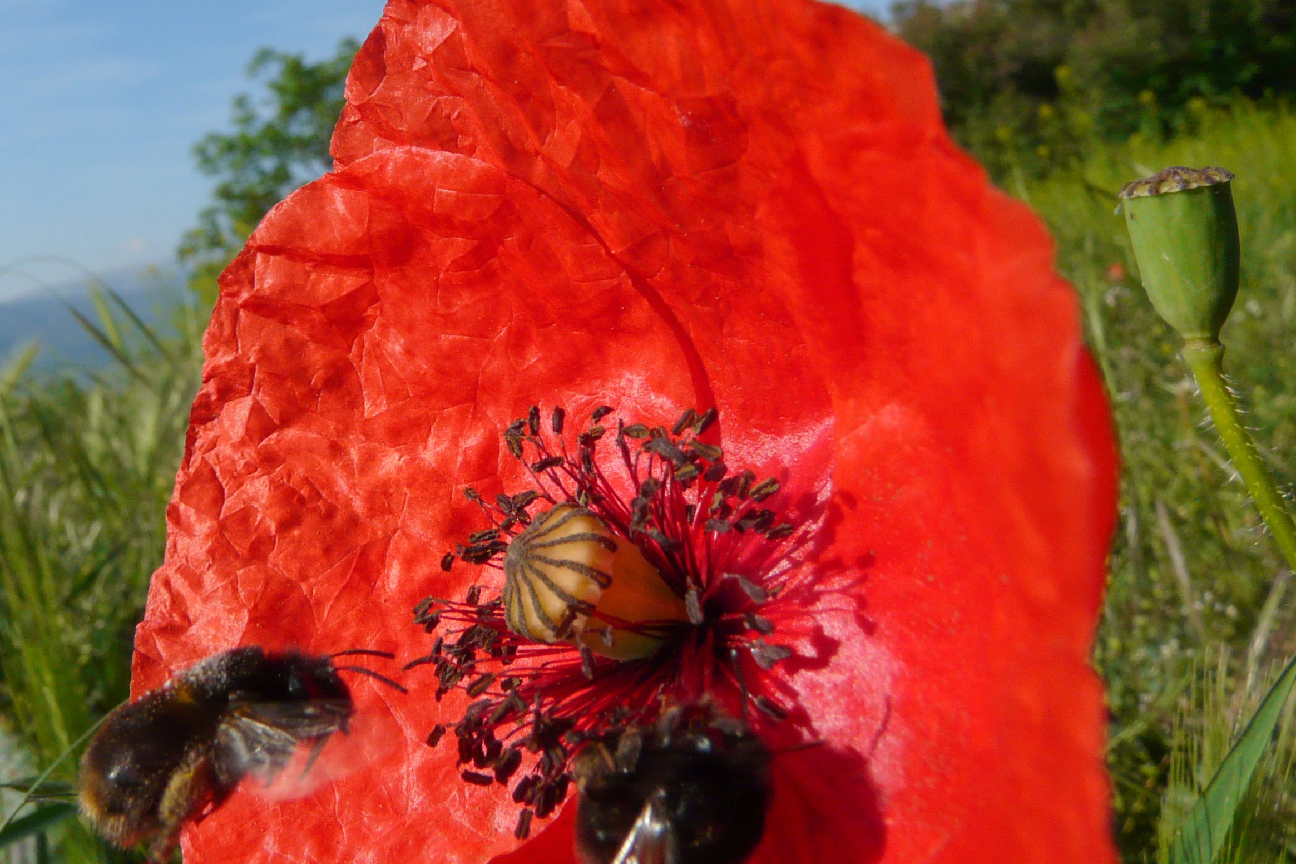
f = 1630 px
- How far does the bumblebee at pixel 209,741 sit from the poppy seed capsule at pixel 585,587 (mm)? Just the number.
= 22
- Where along the depth axis is the bumblebee at pixel 209,741, counting from the camera (mm)? Just the number.
= 84
- Does the poppy seed capsule at pixel 585,587 sit beyond the 50mm mark from the camera?
= yes
- Looking at this photo, what's the depth of the spot at 888,568 (mm)? Just the number.
= 74
